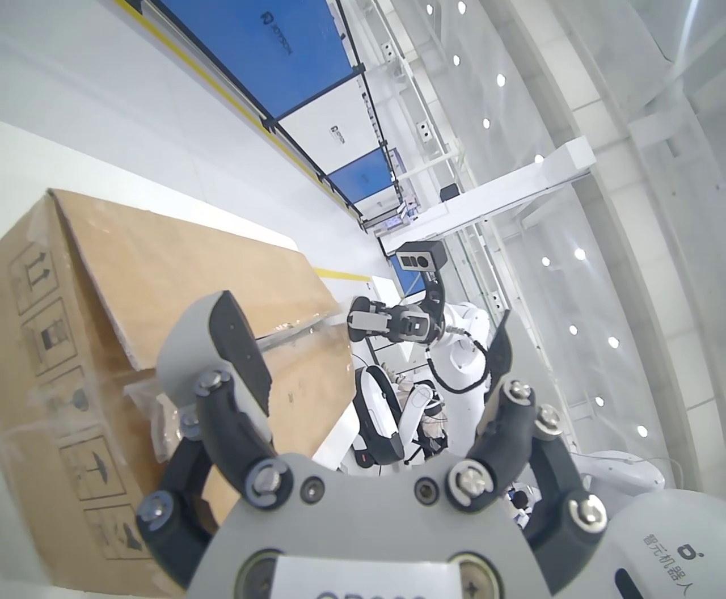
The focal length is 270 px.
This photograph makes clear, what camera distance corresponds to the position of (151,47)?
4.832ft

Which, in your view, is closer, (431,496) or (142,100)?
(431,496)

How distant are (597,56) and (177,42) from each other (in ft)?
17.120

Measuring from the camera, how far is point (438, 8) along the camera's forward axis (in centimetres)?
487.9

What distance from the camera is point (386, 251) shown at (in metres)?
6.446

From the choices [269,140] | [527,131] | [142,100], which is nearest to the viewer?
[142,100]

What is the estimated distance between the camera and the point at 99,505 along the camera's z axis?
0.134 meters

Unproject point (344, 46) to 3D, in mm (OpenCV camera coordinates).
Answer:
(-230, -2241, 2283)

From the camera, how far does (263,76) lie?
2311 millimetres

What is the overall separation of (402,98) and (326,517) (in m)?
6.710

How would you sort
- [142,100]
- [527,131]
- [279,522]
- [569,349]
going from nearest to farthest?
[279,522]
[142,100]
[527,131]
[569,349]

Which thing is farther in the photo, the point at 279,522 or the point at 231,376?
the point at 231,376

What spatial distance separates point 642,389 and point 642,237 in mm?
2885

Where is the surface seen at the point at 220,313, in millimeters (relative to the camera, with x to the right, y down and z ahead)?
(-52, 5, 93)

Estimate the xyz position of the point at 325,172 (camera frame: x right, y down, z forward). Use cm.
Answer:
(-67.9, -193.9, 409.8)

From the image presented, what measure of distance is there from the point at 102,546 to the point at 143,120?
185.0cm

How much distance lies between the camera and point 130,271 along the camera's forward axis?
151 millimetres

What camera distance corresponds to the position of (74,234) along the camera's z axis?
134 millimetres

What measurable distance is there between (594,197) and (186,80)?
5.531 metres

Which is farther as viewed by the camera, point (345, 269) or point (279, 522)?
point (345, 269)

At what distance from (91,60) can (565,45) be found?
5.729m

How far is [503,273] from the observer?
672.3 centimetres

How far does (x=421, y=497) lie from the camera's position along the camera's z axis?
0.200ft
